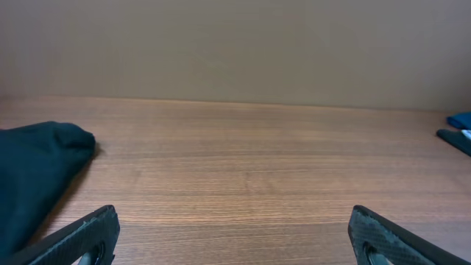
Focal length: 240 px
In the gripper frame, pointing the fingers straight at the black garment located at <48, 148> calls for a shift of 27 centimeters to the left and 10 centimeters down.
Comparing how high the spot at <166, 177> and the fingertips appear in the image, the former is higher.
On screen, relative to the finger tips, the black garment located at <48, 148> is higher.
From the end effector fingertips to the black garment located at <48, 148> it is 36 centimeters.
